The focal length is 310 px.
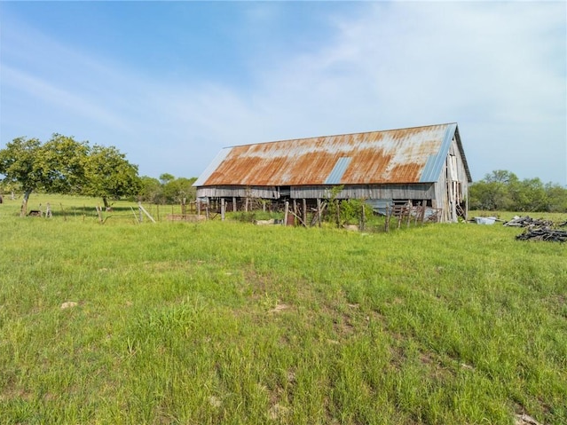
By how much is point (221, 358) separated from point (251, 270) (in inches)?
155

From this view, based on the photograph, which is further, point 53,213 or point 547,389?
point 53,213

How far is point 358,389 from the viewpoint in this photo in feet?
10.4

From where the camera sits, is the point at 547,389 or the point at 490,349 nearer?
the point at 547,389

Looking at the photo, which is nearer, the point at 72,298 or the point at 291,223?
the point at 72,298

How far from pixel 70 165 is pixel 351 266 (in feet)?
79.9

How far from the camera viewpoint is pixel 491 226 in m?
17.2

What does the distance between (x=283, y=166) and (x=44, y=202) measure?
3620 centimetres

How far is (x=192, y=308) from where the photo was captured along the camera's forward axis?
4.90 m

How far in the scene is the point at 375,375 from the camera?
3.38 metres

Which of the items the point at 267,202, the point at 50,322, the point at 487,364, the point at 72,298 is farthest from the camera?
the point at 267,202

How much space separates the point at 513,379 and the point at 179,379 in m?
3.53

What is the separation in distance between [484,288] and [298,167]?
20362 millimetres

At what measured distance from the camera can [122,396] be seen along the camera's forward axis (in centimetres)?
308

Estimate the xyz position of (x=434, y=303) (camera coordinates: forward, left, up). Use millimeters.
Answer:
(5235, -2518, -1525)

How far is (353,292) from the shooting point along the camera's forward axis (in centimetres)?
580

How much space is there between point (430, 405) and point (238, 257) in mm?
6393

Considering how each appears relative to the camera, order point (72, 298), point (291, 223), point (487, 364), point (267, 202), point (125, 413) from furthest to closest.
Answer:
point (267, 202) > point (291, 223) > point (72, 298) > point (487, 364) > point (125, 413)

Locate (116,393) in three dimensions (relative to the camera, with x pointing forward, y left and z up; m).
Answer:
(3.13, 1.67, -1.81)

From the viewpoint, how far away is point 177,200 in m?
54.5

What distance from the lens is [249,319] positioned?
4.80 m

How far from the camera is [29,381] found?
10.9 feet

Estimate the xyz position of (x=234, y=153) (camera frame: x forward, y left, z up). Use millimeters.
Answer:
(31241, 4875, 5851)
